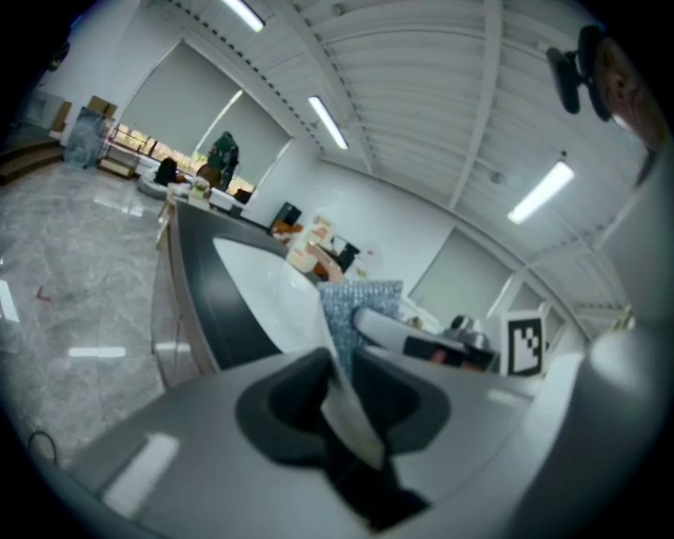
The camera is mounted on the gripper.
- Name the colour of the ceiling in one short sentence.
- The ceiling is white.
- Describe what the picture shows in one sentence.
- A fisheye view shows a dark gripper holding a thin, pale object beside a counter in a bright room with a grey floor and a white ceiling with strip lights.
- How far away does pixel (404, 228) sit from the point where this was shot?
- I'd estimate 9.9 ft.
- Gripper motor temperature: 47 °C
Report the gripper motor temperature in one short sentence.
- The gripper motor temperature is 47 °C.
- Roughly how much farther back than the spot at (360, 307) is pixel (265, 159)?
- Depth difference is 9.8 ft.
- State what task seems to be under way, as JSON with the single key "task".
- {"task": "holding a thin, light-coloured object in the gripper near a countertop"}
